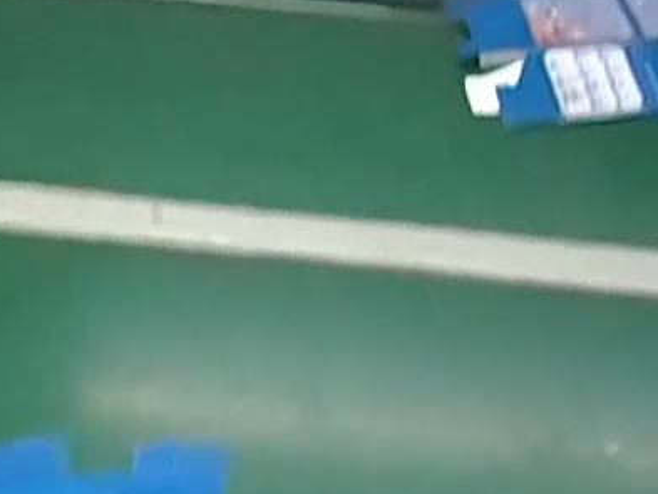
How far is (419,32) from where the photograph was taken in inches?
32.58

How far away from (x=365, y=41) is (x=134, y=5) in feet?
0.72

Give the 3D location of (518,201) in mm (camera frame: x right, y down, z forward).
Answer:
(145, -35, 810)

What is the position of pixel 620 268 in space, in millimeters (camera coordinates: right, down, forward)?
(201, 15, 724)

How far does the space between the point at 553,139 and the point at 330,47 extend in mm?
204

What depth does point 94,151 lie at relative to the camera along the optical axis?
39.00 inches

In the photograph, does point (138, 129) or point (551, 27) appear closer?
point (551, 27)

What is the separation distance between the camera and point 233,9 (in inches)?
36.17

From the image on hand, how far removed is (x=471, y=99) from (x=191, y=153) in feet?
0.92

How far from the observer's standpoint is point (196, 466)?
393 millimetres

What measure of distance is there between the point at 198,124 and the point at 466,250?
32.9 cm

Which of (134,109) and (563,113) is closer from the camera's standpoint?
(563,113)

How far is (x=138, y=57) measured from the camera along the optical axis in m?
0.96

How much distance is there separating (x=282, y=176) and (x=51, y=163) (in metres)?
0.22

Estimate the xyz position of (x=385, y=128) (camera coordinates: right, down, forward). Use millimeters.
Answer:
(47, -97, 869)

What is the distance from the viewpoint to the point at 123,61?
966mm

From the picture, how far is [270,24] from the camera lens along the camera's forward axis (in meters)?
0.91

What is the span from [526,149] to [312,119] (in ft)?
0.66

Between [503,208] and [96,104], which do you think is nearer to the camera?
[503,208]

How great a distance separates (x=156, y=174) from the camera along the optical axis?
0.98 meters

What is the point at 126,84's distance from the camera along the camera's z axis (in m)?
0.97
